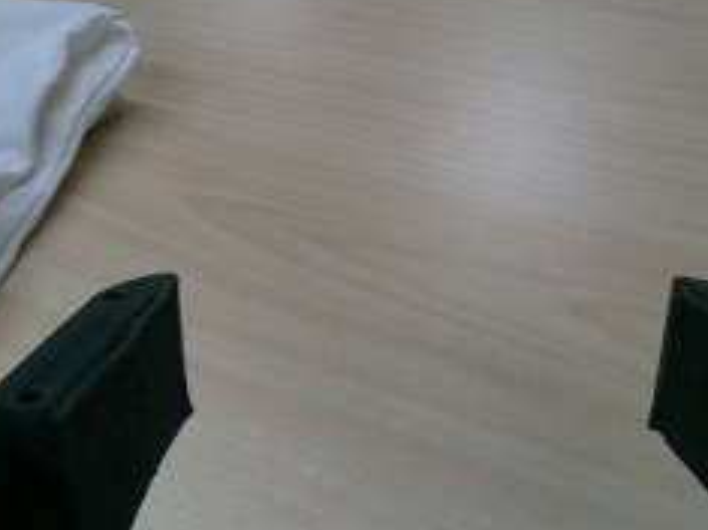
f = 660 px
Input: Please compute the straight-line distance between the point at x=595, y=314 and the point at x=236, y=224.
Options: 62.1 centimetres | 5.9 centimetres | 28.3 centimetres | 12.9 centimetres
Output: 12.9 centimetres
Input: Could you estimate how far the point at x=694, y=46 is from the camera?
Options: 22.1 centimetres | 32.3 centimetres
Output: 32.3 centimetres
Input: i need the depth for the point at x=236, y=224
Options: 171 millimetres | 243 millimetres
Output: 243 millimetres
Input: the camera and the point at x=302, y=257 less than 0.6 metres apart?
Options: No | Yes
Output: Yes
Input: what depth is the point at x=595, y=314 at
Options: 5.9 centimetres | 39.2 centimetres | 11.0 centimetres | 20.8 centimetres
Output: 20.8 centimetres
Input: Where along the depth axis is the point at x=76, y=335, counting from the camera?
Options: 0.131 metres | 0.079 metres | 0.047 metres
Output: 0.079 metres
